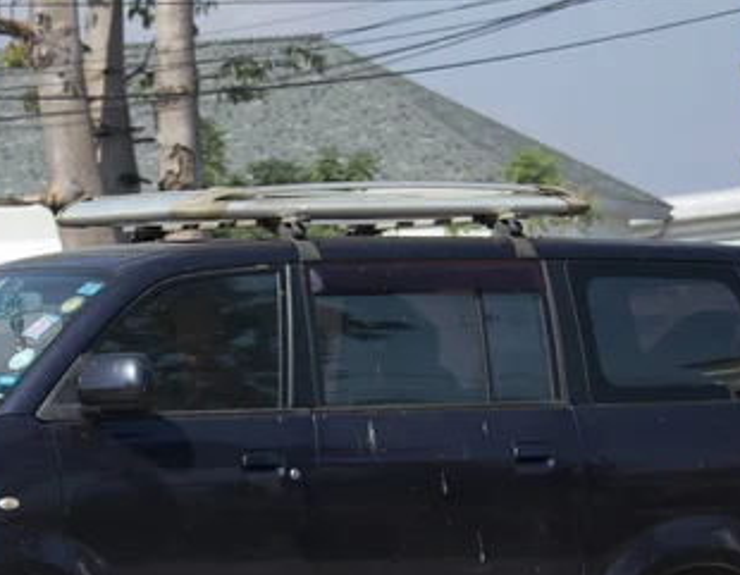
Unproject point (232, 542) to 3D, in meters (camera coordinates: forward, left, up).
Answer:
(9.82, 0.53, -0.98)

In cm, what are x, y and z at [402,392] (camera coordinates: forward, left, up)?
(1030, -13, -42)

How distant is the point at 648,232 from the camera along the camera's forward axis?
47399 mm

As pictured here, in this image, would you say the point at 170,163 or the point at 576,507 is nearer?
the point at 576,507

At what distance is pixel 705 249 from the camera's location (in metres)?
11.2

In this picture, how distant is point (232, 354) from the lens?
1010cm

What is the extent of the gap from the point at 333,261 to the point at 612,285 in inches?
50.2

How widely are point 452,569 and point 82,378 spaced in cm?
170

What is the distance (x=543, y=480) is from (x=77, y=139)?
9030 millimetres

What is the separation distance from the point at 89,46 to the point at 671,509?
9.92 metres

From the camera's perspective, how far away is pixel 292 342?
10.2 meters

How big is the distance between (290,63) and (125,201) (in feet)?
39.9

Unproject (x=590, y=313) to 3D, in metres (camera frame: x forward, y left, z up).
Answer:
(10.74, -0.92, -0.11)

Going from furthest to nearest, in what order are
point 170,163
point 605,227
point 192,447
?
point 605,227
point 170,163
point 192,447

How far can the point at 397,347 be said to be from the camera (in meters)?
10.3

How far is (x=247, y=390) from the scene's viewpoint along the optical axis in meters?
10.1

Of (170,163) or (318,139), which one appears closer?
(170,163)

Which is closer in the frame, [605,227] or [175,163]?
[175,163]

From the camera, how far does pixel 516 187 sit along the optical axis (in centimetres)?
1101

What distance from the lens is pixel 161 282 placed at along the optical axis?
1005cm

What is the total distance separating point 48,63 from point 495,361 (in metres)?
9.06

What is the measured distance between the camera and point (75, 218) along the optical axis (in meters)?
10.8

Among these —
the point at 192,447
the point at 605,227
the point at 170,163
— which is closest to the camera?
the point at 192,447
